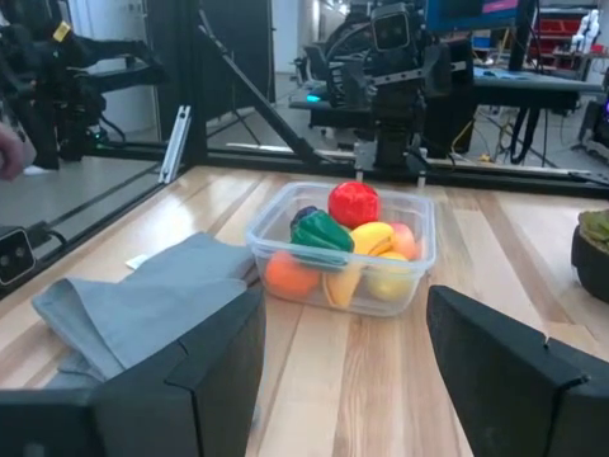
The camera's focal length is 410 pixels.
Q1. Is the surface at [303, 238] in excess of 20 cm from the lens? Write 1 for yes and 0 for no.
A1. 1

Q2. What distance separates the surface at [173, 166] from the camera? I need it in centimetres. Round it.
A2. 70 cm or so.

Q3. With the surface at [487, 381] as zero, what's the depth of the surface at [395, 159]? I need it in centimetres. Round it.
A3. I'd say 64 cm.

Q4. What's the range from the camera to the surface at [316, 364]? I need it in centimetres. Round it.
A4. About 32 cm from the camera.

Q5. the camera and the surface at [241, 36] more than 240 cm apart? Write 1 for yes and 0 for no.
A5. 1

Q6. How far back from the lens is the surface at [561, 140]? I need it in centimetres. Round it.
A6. 465 cm, roughly.

